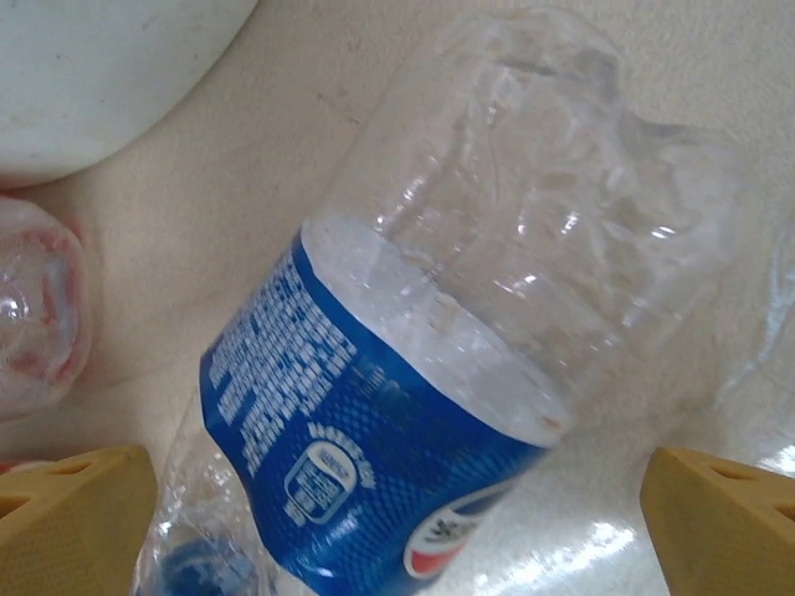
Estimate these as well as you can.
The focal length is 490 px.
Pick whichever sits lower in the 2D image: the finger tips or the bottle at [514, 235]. The finger tips
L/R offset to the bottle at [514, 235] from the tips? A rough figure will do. 1 inch to the right
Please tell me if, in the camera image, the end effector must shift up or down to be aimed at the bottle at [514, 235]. Up
